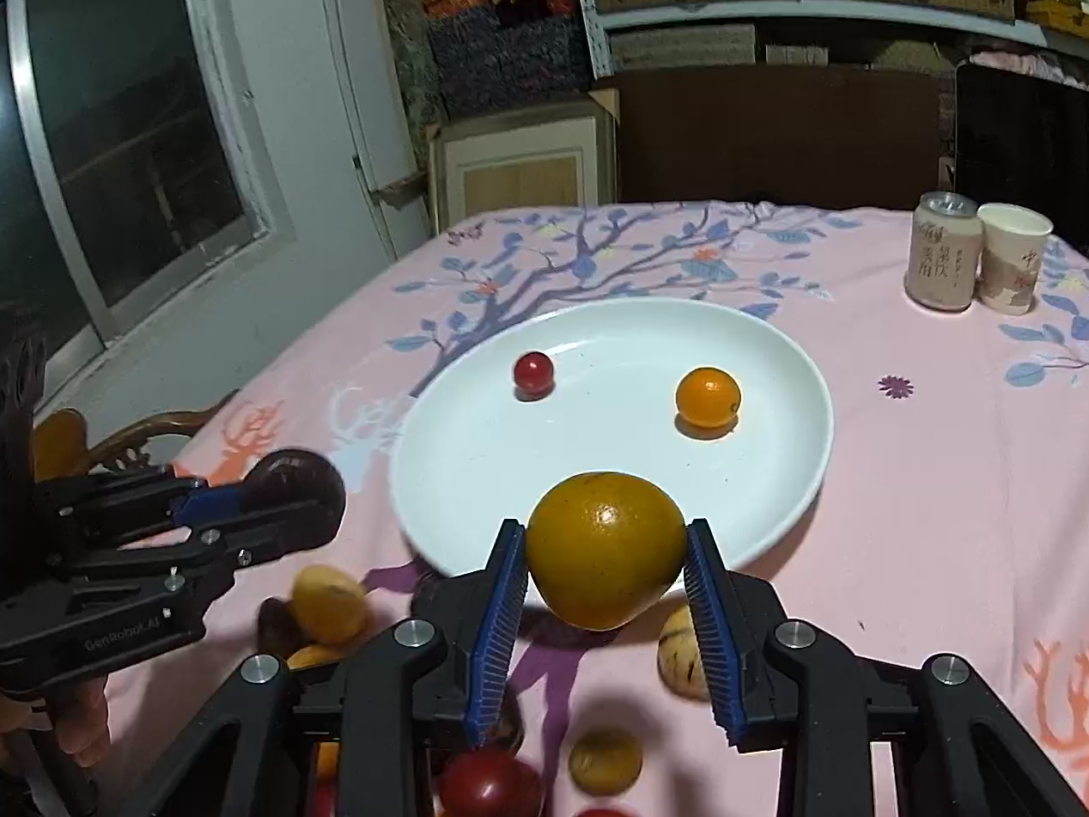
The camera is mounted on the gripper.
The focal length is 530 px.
Prompt: Cropping steadily from the right border, which object starts losing pixels first: the orange near 706,394 or the paper cup?
Response: the paper cup

Prompt: Which side of centre, left or right, is the only one the paper cup is absent from?
Response: left

